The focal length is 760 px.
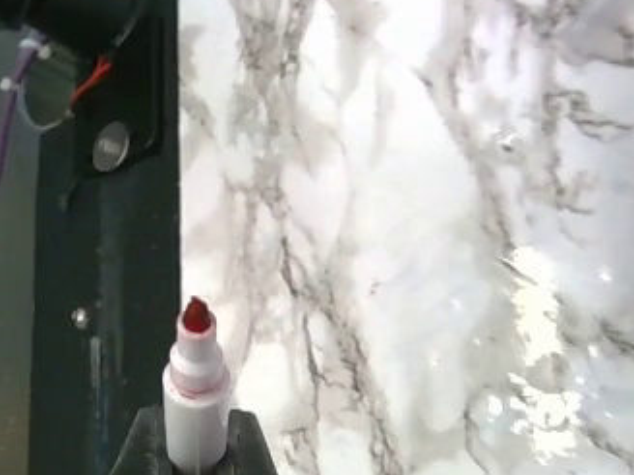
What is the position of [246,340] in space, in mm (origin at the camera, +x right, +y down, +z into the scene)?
(-33, 49, 355)

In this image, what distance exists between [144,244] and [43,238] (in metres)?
0.093

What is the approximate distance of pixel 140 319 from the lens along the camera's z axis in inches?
15.70

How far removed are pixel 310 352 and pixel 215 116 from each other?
144 millimetres

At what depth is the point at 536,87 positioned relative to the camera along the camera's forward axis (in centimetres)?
30.9

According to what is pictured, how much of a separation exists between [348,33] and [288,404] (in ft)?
0.571

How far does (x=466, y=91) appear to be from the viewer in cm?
32.5

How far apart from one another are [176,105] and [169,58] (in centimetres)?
3.2

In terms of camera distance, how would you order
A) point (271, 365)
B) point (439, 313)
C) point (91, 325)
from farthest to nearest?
point (91, 325)
point (271, 365)
point (439, 313)

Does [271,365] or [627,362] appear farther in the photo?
[271,365]

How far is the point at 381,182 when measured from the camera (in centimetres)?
33.6

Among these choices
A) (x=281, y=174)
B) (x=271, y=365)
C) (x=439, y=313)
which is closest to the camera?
(x=439, y=313)

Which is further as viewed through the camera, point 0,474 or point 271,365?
point 0,474

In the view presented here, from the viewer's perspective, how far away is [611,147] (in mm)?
286

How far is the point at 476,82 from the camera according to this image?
12.76 inches

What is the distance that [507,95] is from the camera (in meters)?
0.314

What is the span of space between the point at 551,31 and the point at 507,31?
0.059ft

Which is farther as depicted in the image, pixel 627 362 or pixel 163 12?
pixel 163 12

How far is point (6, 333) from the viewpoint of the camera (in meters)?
0.463

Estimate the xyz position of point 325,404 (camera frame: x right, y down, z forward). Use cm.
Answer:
(0.4, 7.2, 32.2)

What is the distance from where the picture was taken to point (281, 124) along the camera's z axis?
1.242 ft

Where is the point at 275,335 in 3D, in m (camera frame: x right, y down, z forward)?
(-0.019, 0.045, 0.347)

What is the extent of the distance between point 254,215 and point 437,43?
0.370 ft
